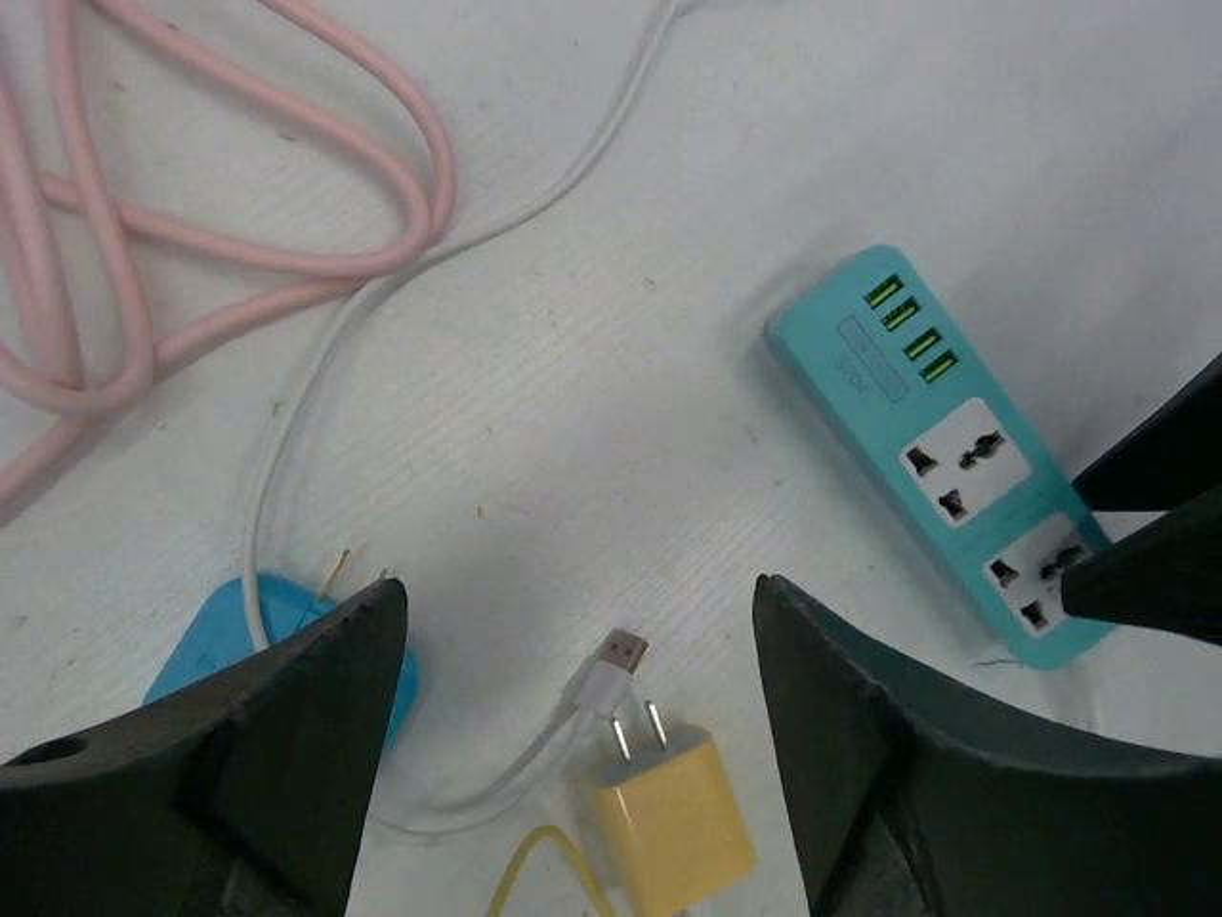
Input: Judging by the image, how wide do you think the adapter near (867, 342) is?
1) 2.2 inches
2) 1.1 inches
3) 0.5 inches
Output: 1
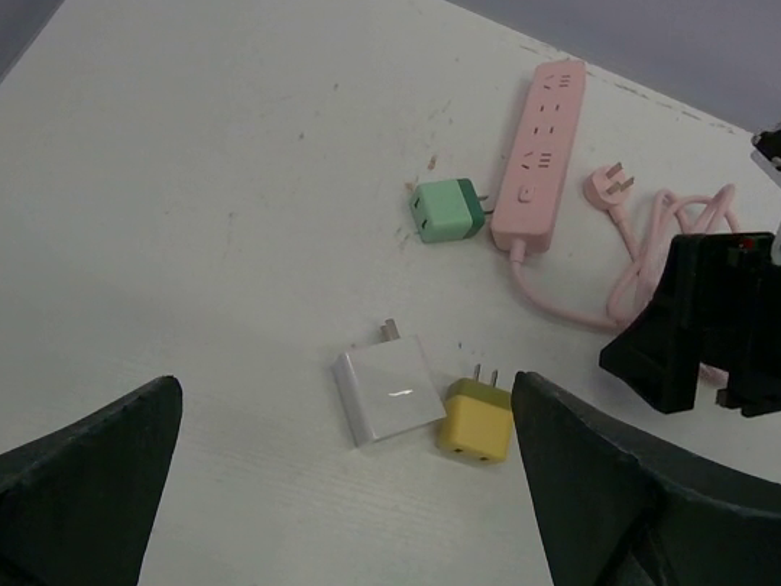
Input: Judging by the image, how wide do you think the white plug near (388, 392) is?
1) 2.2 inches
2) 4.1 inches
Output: 1
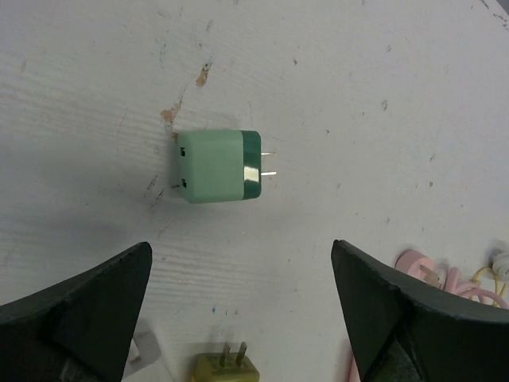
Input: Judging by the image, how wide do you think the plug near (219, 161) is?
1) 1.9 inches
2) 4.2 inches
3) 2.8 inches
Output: 1
